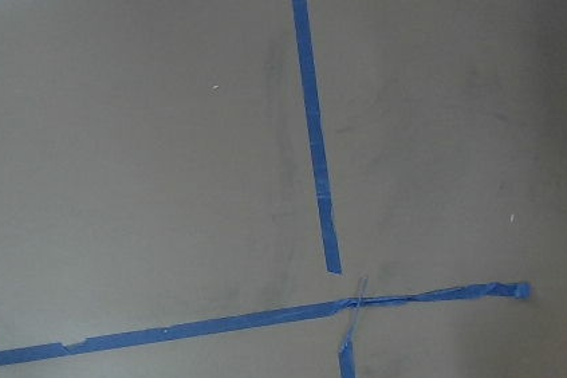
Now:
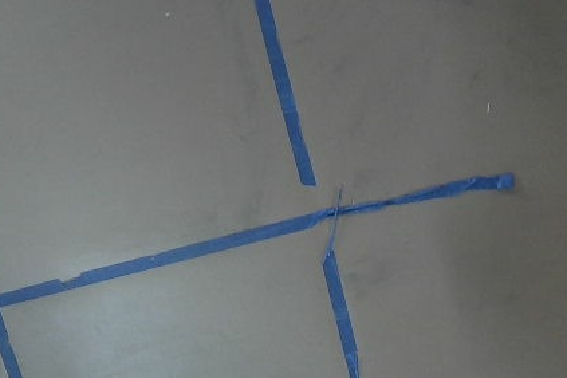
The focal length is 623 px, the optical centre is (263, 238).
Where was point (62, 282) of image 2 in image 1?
[64, 346]
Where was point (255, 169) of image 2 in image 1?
[283, 251]
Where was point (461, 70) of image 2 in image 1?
[491, 179]
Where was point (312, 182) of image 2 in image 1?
[338, 270]
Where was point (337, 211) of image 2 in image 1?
[359, 301]
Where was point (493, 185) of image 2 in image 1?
[511, 293]
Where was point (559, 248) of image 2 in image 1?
[566, 360]
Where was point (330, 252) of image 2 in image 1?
[348, 343]
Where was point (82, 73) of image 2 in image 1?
[119, 133]
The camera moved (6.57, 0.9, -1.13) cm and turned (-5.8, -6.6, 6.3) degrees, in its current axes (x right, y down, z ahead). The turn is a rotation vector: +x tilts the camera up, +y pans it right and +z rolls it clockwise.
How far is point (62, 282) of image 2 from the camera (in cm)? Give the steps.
Same point in image 1: (64, 346)
Lens distortion: small
Corrected for the turn = (64, 346) rotated by (5.8, 6.6, -6.3) degrees = (152, 296)
Parallax in x = 152 - 62 = 90 px
Pixels from centre = 152 - 263 = -111 px
Depth = (focal length * move right - pixels from centre * move ahead) / parallax = (623 * 6.57 - (-111) * (-1.13)) / 90 = (4093.11 - 125.43) / 90 = 3967.68 / 90 = 44.1 cm
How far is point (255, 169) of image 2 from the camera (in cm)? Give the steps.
Same point in image 1: (283, 251)
Lens distortion: small
Corrected for the turn = (283, 251) rotated by (5.8, 6.6, -6.3) degrees = (353, 181)
Parallax in x = 353 - 255 = 98 px
Pixels from centre = 353 - 263 = 90 px
Depth = (focal length * move right - pixels from centre * move ahead) / parallax = (623 * 6.57 - 90 * (-1.13)) / 98 = (4093.11 - (-101.7)) / 98 = 4194.81 / 98 = 42.8 cm
